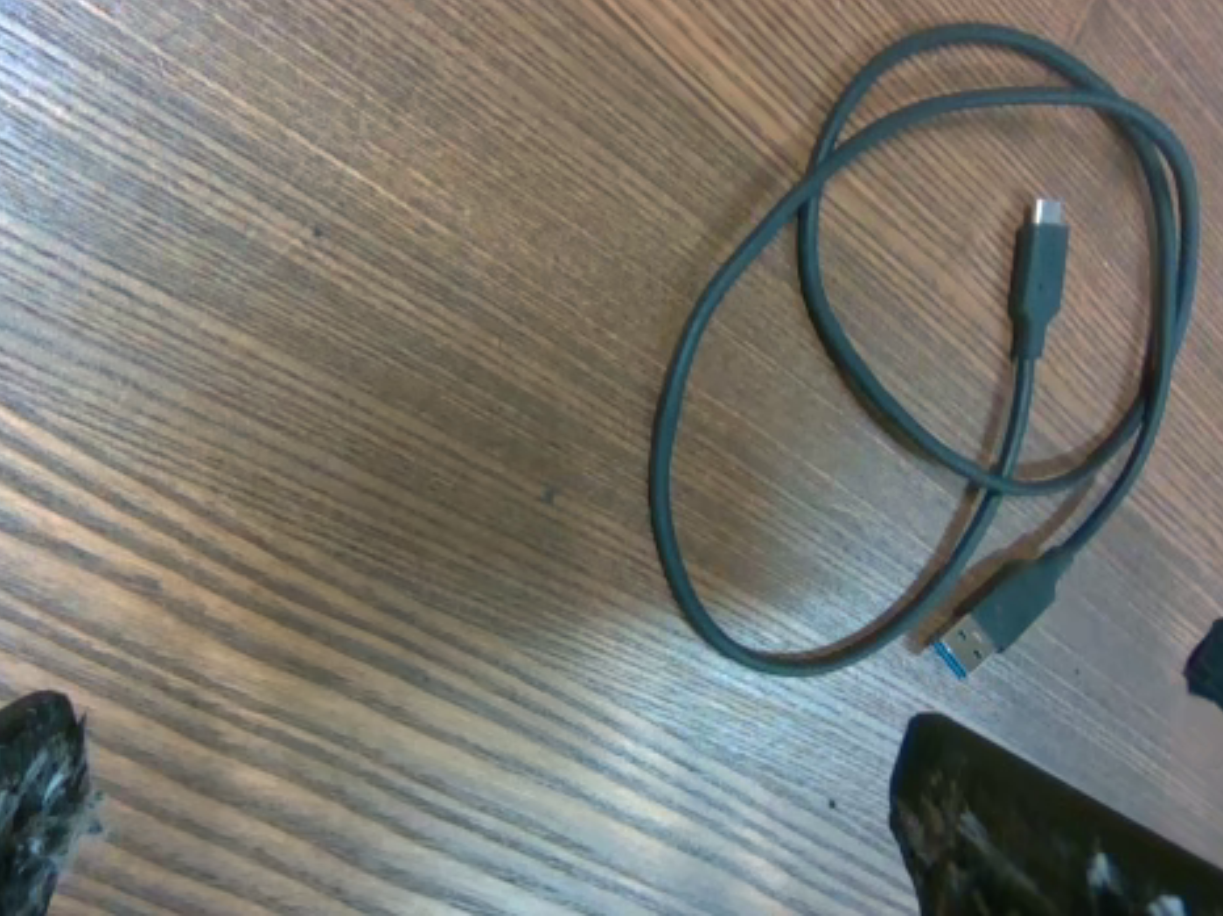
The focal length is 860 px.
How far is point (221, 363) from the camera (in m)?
0.15
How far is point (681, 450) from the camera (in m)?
0.19
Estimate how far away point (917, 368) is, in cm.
21.2
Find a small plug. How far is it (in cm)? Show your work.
Pixel: (1043, 234)
Endpoints: (1027, 359), (1048, 200)
Apparent size = √((1048 - 1027)² + (359 - 200)²) = 160 px
Physical size ≈ 4.1 cm
Depth = focal length · physical size / apparent size = 860 · 4.1 / 160 = 22.0 cm
